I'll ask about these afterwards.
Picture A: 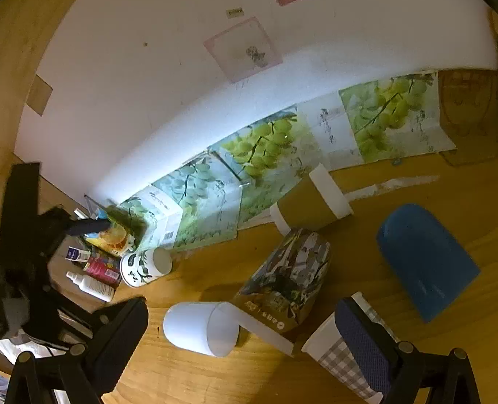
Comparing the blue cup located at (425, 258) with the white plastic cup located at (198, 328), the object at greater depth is the white plastic cup.
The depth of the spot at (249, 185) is 401 millimetres.
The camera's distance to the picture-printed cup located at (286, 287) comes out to 180 millimetres.
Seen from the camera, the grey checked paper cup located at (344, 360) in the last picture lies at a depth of 122 millimetres.
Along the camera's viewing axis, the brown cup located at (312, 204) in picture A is 235 millimetres out.
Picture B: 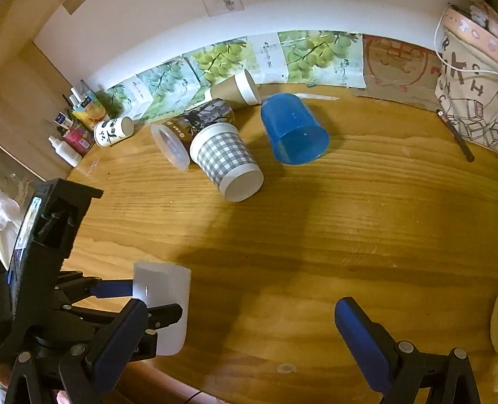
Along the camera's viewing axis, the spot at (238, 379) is 176 millimetres out.
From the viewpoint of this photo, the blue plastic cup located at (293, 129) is 245 millimetres away.
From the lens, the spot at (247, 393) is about 166 millimetres away.
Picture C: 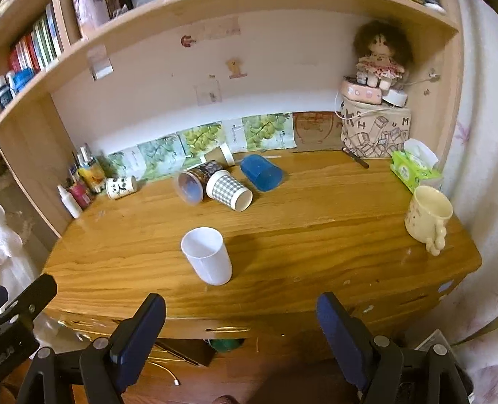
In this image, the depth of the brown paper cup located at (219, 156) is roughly 601 millimetres.
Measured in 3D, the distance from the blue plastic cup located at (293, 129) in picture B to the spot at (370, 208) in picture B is 125 millimetres.
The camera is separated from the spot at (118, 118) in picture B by 586 millimetres.
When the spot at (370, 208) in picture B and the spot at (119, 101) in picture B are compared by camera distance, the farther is the spot at (119, 101) in picture B.
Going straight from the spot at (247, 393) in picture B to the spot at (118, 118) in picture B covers 746 millimetres.
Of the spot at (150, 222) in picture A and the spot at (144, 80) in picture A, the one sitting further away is the spot at (150, 222) in picture A.
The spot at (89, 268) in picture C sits 428 millimetres from the camera.
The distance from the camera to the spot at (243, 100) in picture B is 353 millimetres.
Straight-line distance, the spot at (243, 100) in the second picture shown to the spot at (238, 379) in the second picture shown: 393 millimetres.
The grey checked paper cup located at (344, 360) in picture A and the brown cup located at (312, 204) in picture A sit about 158 millimetres from each other.
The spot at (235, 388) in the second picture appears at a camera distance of 170 millimetres.
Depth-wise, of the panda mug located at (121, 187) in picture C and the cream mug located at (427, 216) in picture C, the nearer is the cream mug.
